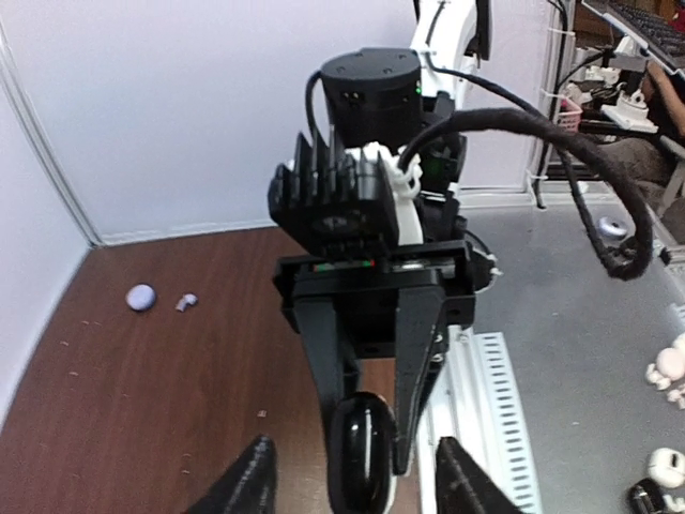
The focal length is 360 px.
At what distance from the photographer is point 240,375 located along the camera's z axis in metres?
0.45

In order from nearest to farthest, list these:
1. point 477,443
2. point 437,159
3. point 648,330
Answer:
point 437,159 → point 477,443 → point 648,330

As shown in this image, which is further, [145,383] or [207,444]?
[145,383]

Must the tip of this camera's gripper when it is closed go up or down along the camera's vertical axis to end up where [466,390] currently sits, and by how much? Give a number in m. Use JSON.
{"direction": "down", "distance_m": 0.094}

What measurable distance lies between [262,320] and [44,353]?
45.6 cm

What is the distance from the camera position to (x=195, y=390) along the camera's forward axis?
439 millimetres

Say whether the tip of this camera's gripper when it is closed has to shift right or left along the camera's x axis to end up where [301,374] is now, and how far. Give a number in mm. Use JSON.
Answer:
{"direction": "left", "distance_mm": 66}

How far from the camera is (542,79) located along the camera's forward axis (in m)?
0.50

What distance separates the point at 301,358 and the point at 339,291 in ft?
1.08

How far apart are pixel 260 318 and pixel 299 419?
0.17m

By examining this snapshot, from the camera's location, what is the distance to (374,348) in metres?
0.19

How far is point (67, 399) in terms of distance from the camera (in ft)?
1.41

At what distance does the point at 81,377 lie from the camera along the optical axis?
45.9cm

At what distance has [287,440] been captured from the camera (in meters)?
0.39

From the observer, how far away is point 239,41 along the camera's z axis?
1.559ft

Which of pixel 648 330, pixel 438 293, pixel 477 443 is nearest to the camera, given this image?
pixel 438 293

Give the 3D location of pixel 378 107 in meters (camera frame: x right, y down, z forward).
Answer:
(0.014, -0.082, 0.172)

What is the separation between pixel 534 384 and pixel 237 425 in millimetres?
372

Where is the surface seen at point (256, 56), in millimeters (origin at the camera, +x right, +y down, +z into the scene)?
(-152, -339, 495)

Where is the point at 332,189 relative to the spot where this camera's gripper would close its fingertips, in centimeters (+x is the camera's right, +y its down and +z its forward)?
(-0.6, -7.4, 0.3)

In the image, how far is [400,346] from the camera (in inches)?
5.68

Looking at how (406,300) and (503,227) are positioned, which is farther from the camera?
(503,227)

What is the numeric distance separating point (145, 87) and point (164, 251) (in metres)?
0.32

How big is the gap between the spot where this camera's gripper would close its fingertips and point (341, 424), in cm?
3.0

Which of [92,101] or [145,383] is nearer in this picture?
[145,383]

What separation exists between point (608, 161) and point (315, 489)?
0.39m

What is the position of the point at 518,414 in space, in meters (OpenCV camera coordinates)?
(0.197, 0.172, 0.371)
